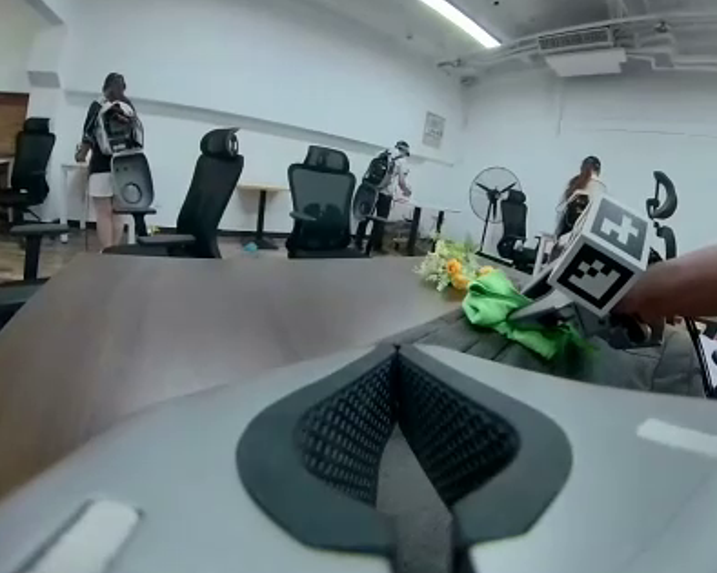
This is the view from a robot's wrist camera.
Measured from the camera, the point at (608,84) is 199 centimeters away.
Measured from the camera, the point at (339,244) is 199 centimeters away.
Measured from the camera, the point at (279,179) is 317 centimeters away.
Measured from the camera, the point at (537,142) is 303 centimeters away.
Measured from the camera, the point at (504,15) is 197 centimeters away.
